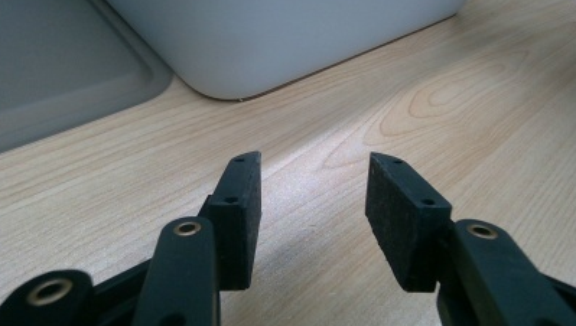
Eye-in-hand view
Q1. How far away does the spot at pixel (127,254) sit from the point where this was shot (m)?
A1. 0.113 m

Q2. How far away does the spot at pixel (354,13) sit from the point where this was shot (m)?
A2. 0.184 m

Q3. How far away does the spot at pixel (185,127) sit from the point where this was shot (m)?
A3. 0.157 m

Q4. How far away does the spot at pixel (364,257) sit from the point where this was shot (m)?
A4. 0.127 m

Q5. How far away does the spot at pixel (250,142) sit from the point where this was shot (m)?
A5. 0.157 m

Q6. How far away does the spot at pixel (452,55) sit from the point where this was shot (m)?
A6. 0.251 m

